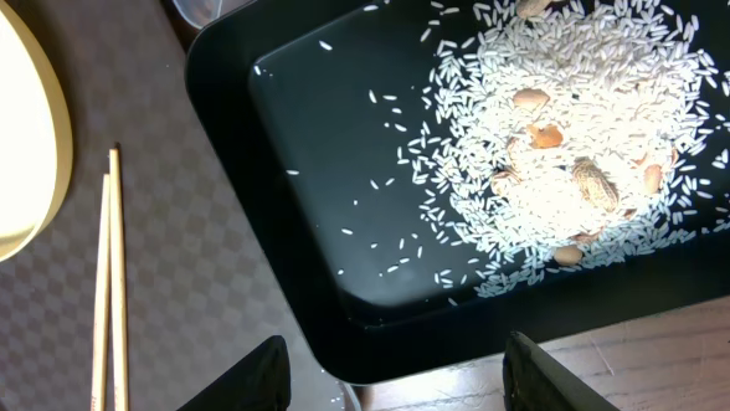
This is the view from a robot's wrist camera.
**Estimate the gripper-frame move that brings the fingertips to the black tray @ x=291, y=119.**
Left: 0.054 m, then up: 0.031 m, then forward: 0.149 m

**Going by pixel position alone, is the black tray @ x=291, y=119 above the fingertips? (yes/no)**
Yes

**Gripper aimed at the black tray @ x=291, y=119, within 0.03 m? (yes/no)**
No

